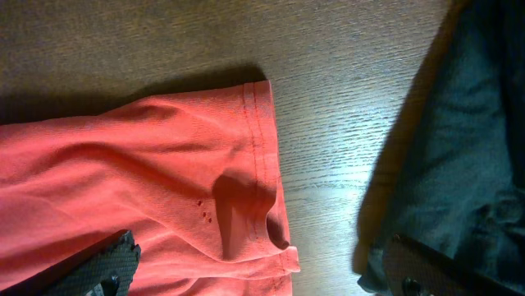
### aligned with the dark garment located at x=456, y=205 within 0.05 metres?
No

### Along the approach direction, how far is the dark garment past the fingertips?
0.064 metres

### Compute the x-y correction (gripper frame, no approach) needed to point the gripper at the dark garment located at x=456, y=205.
Right by 0.123 metres / down by 0.031 metres

